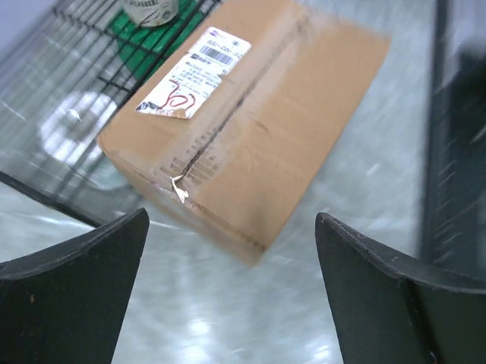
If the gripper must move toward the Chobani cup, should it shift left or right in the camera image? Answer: left
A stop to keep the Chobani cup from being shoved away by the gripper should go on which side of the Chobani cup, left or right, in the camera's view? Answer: left
